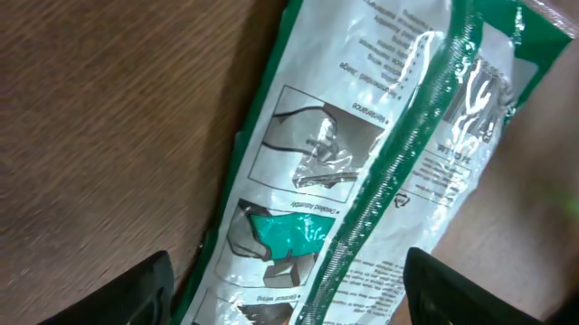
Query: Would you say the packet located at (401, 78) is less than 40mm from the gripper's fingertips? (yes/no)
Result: No.
